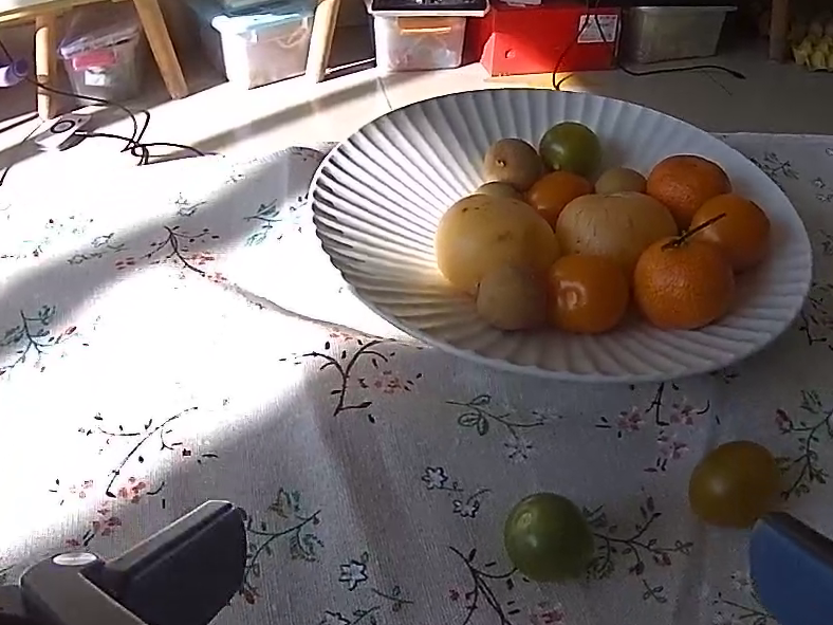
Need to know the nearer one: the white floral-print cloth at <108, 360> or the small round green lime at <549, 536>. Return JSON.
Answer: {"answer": "small round green lime"}
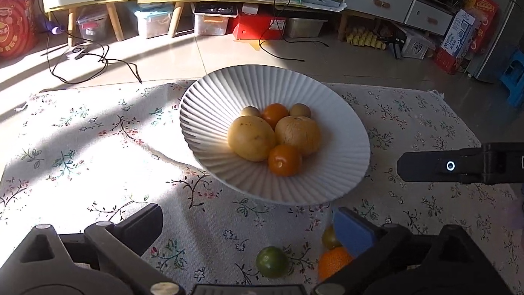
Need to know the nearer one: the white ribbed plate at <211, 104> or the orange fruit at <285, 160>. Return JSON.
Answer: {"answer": "orange fruit"}
